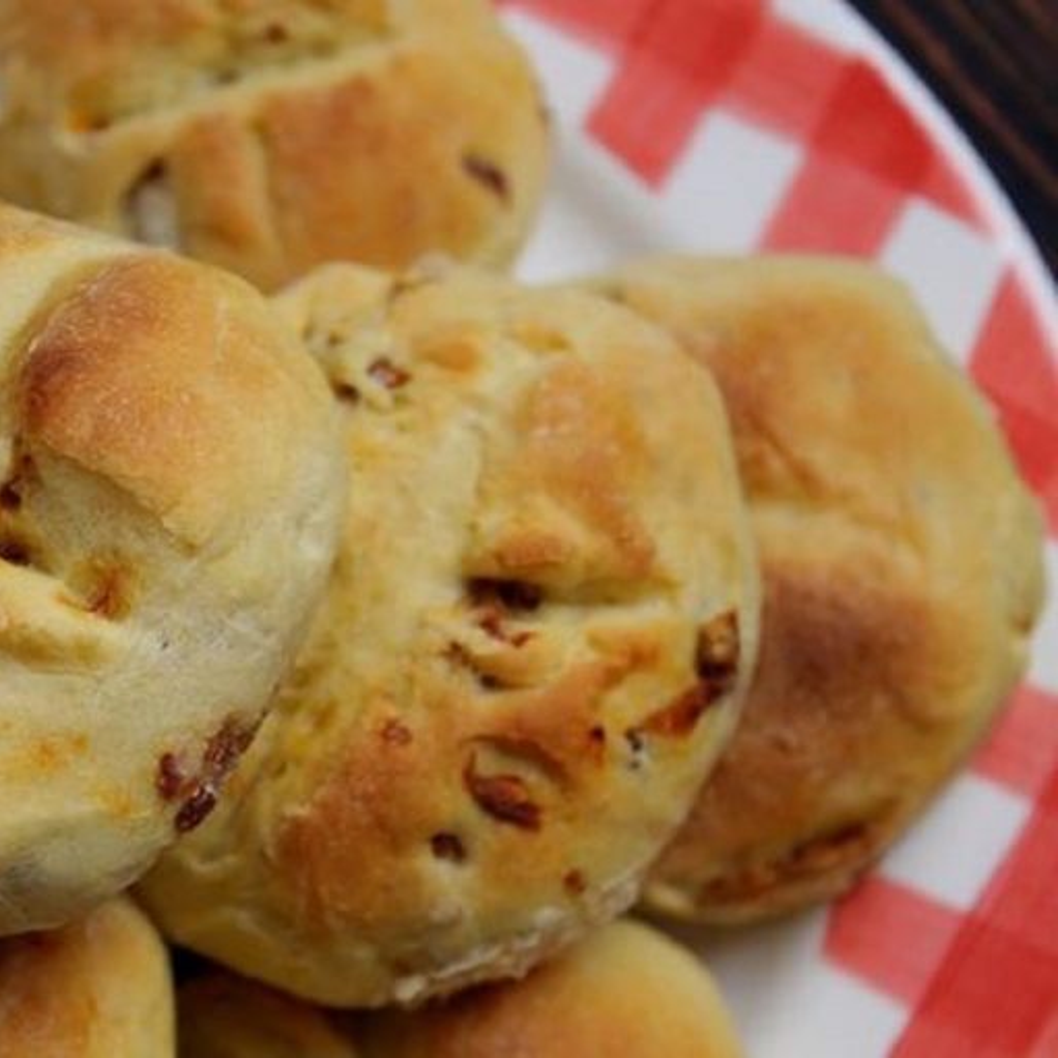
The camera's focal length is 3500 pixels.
> How long is the sun-dried tomato piece seen at x=206, y=773, measured along its longest visible side, in cm? Return JSON.
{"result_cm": 1.3}
> What's the minimum gripper opening that fits around the sun-dried tomato piece seen at x=206, y=773, in cm? Return JSON.
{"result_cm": 0.7}
> Estimate the distance from the camera to the sun-dried tomato piece seen at x=206, y=773. Measure in cm. Return JSON.
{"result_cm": 35.6}
